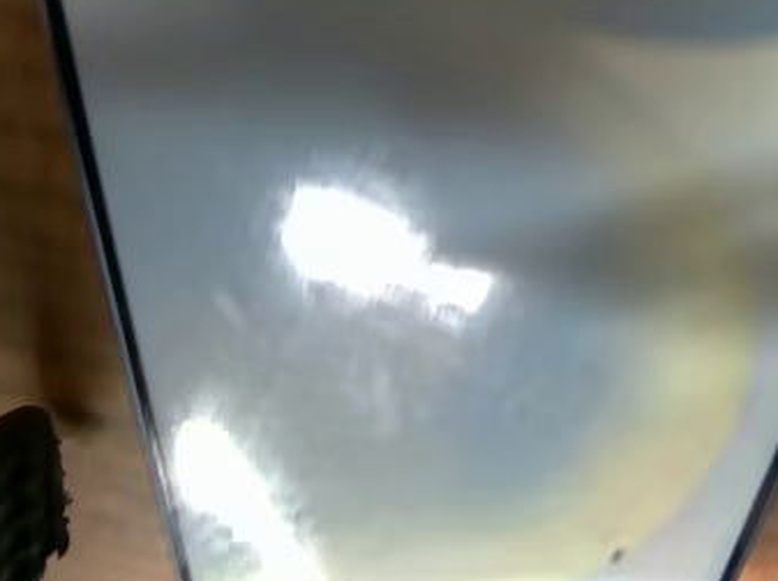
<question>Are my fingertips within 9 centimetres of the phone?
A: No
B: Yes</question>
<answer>B: Yes</answer>
